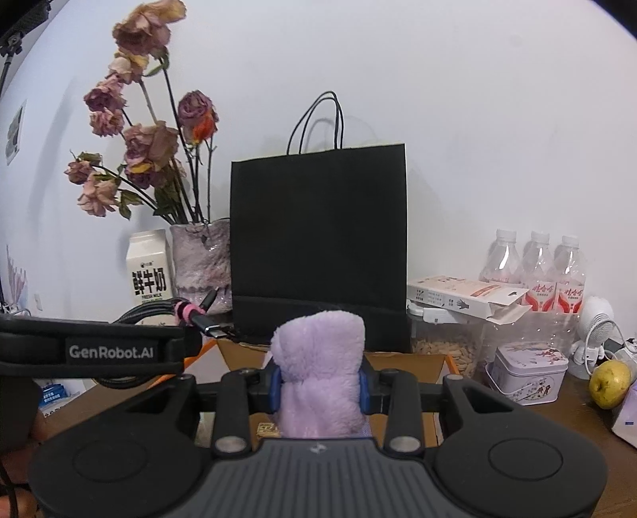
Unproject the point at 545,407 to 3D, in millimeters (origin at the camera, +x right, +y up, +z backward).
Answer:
(313, -166, -295)

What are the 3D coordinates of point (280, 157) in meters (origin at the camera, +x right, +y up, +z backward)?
(-0.053, 0.178, -0.374)

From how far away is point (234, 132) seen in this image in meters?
0.486

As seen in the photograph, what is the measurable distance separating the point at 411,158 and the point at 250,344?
1.248 ft

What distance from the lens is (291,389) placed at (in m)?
0.111

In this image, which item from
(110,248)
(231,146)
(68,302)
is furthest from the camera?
(68,302)

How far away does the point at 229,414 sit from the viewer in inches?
2.69

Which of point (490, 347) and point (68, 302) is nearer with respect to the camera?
point (490, 347)

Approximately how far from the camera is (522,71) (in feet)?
0.999

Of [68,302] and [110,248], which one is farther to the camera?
[68,302]

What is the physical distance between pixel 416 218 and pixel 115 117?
0.546 m

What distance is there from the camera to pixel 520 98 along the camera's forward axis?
12.72 inches

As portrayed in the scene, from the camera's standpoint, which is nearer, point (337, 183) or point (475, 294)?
point (475, 294)

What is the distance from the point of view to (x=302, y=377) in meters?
0.111

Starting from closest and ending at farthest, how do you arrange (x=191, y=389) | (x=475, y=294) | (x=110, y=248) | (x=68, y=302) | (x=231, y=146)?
1. (x=191, y=389)
2. (x=475, y=294)
3. (x=231, y=146)
4. (x=110, y=248)
5. (x=68, y=302)

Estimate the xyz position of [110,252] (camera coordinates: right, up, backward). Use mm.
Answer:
(-583, 98, -675)

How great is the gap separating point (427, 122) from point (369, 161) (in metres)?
0.168

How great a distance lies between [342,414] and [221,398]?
47mm

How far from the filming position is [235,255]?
42.1 centimetres

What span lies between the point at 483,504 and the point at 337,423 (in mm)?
71

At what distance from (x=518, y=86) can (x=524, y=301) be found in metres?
0.356

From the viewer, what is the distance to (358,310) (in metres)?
0.378

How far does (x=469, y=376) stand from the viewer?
1.200ft
